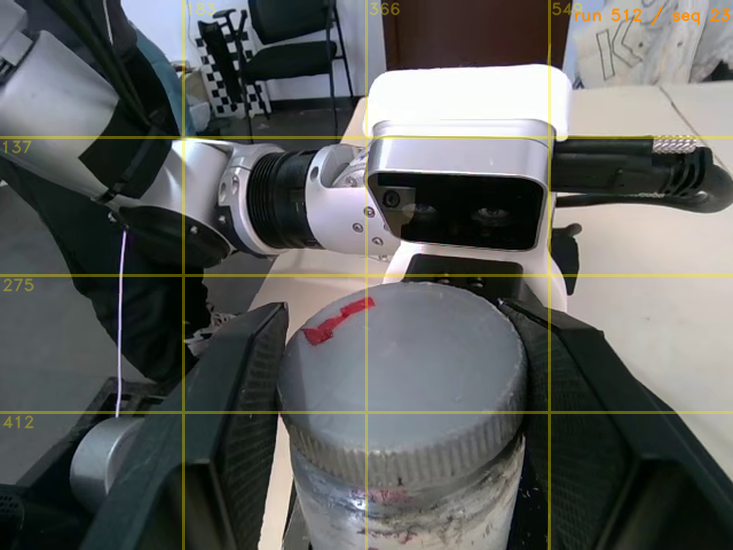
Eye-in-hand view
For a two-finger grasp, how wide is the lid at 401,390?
Approximately 4.5 centimetres

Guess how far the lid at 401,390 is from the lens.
Approximately 7.9 centimetres

